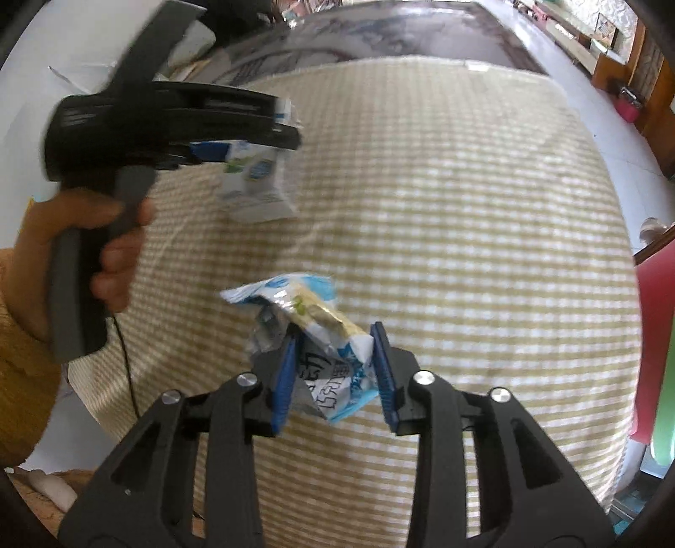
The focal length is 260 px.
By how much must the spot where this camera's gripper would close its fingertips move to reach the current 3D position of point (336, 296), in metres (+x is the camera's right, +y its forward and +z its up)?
(-0.001, 0.039, 0.015)

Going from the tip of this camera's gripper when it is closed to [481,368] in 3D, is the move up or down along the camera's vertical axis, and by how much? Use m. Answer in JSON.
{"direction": "down", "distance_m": 0.026}

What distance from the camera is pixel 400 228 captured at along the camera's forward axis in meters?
0.171

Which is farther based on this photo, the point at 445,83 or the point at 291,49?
the point at 291,49

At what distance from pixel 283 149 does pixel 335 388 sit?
0.530 ft

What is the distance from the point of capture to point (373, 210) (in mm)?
181

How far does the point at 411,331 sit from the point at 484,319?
4.7 cm

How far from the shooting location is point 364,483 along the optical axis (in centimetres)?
12.3

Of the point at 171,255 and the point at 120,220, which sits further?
the point at 171,255

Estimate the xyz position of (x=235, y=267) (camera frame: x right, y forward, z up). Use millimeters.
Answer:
(-81, 199, -3)

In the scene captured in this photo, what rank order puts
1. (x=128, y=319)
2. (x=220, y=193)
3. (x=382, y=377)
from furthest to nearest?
(x=128, y=319)
(x=220, y=193)
(x=382, y=377)

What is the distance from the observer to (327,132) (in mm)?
219

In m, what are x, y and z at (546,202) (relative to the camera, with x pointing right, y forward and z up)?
(0.159, 0.144, 0.046)

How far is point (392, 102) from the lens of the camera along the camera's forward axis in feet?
0.694

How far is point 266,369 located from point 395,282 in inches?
4.06

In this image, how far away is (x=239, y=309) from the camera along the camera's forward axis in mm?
186

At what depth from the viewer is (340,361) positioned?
10.2 centimetres

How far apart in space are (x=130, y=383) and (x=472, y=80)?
501 millimetres

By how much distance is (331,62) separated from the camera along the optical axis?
10.58 inches

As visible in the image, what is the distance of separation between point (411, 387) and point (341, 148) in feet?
0.639

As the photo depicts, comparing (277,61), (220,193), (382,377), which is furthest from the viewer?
(277,61)

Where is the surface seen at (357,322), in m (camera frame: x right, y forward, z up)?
(0.013, 0.160, -0.037)

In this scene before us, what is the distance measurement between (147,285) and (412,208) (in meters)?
0.272

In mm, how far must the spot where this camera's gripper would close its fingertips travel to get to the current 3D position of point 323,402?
38

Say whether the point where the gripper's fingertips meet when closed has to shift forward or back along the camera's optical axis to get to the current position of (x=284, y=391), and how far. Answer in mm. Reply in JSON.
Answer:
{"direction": "back", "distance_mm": 51}

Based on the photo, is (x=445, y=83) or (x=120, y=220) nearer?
(x=120, y=220)

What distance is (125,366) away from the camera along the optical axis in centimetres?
20.7
